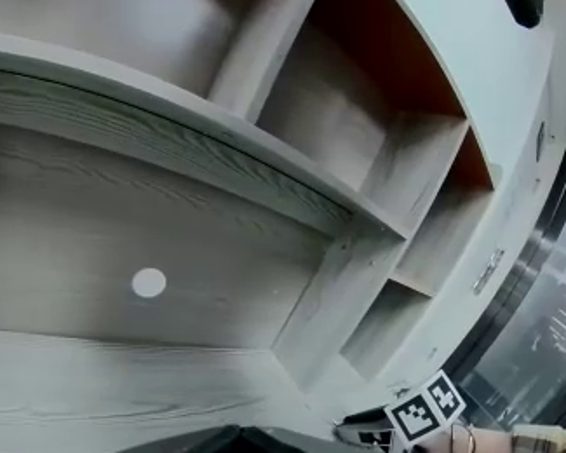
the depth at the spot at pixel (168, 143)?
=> roughly 29.4 cm
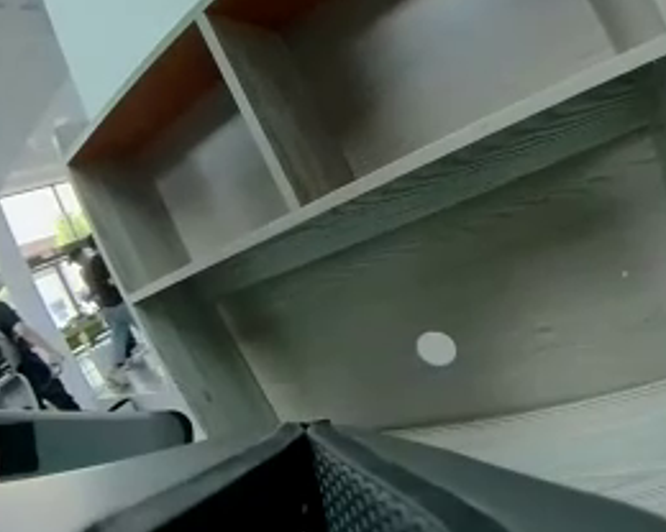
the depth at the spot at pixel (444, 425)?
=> roughly 51.1 cm
